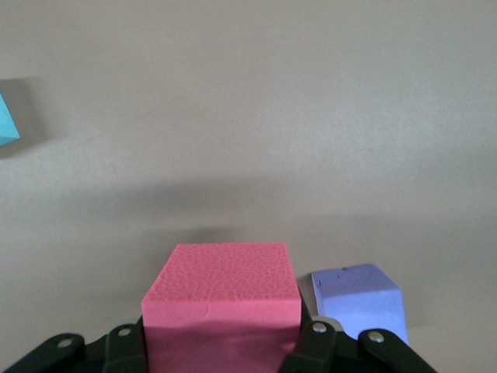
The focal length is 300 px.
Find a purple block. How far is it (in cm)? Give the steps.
Pixel: (358, 295)
Endpoints: (318, 314), (402, 301)
Apparent span = √((402 − 318)² + (314 − 301)²) = 85 px
Actual span ≈ 6.4 cm
Distance = focal length × actual span ÷ apparent span = 300 × 6.4 ÷ 85 = 22.6 cm
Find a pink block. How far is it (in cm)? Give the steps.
Pixel: (221, 306)
Endpoints: (142, 308), (300, 308)
Apparent span = 300 − 142 = 158 px
Actual span ≈ 5.9 cm
Distance = focal length × actual span ÷ apparent span = 300 × 5.9 ÷ 158 = 11.2 cm
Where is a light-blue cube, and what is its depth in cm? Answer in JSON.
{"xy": [9, 134], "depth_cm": 28.2}
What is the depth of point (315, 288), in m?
0.26
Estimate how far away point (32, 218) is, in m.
0.30
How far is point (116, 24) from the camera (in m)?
0.28
